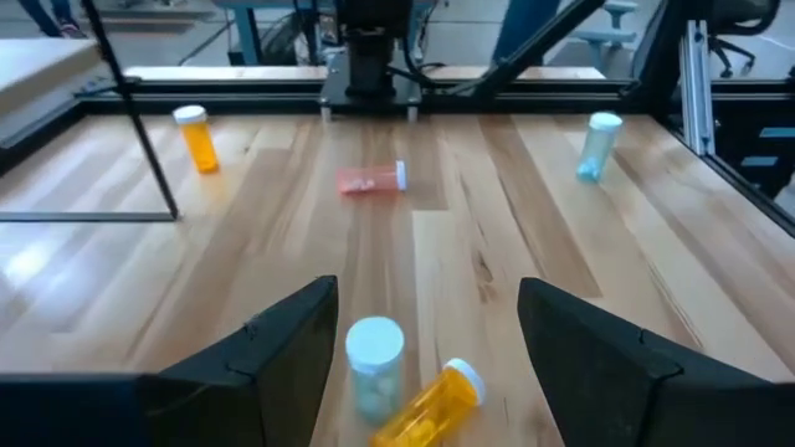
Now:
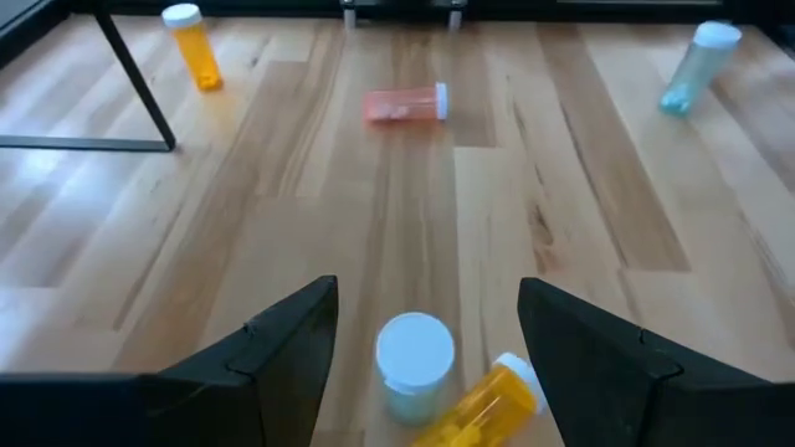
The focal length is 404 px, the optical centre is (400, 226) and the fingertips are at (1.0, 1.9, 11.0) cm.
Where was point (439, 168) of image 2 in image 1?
[400, 227]
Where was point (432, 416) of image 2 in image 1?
[394, 412]
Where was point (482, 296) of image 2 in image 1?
[436, 322]
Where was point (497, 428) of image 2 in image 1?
[444, 419]
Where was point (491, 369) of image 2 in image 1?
[442, 372]
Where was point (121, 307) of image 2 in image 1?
[129, 346]
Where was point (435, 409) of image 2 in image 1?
[396, 405]
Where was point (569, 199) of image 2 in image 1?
[505, 247]
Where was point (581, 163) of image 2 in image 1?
[515, 219]
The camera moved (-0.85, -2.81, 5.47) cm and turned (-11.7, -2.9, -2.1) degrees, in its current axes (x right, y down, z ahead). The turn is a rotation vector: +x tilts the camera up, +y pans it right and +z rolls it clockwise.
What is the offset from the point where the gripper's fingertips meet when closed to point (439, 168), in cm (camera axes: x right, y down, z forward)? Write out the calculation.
Same point in image 1: (400, 227)
Lens distortion: small
With the camera's turn undone = (400, 227) rotated by (11.7, 2.9, 2.1) degrees = (422, 144)
Shift in y = 144 - 168 = -24 px
Pixels from centre = 144 - 226 = -82 px
Depth = (focal length * move down - pixels from centre * move ahead) / shift = (404 * (-2.81) - (-82) * 5.47) / (-24) = (-1135.24 - (-448.54)) / (-24) = -686.7 / (-24) = 28.6 cm
Right of the camera = (x - centre x) * depth / focal length = (439 - 400) * 28.6 / 404 = 2.8 cm
Down from the camera = (y - centre y) * depth / focal length = (168 - 226) * 28.6 / 404 = -4.1 cm
Offset = (right, down, depth) - fingertips = (2.8, -4.1, 28.6) - (1.0, 1.9, 11.0) = (1.8, -6.0, 17.6) cm
Would closing now pinch that exact spot? no
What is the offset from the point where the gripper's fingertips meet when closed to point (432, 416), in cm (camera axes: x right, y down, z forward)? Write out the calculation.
Same point in image 1: (394, 412)
Lens distortion: small
With the camera's turn undone = (394, 412) rotated by (11.7, 2.9, 2.1) degrees = (409, 319)
Shift in y = 319 - 416 = -97 px
Pixels from centre = 319 - 226 = 93 px
Depth = (focal length * move down - pixels from centre * move ahead) / shift = (404 * (-2.81) - 93 * 5.47) / (-97) = (-1135.24 - 508.71) / (-97) = -1643.95 / (-97) = 16.9 cm
Right of the camera = (x - centre x) * depth / focal length = (432 - 400) * 16.9 / 404 = 1.3 cm
Down from the camera = (y - centre y) * depth / focal length = (416 - 226) * 16.9 / 404 = 7.9 cm
Offset = (right, down, depth) - fingertips = (1.3, 7.9, 16.9) - (1.0, 1.9, 11.0) = (0.3, 6.0, 5.9) cm
Would closing now pinch that exact spot? no
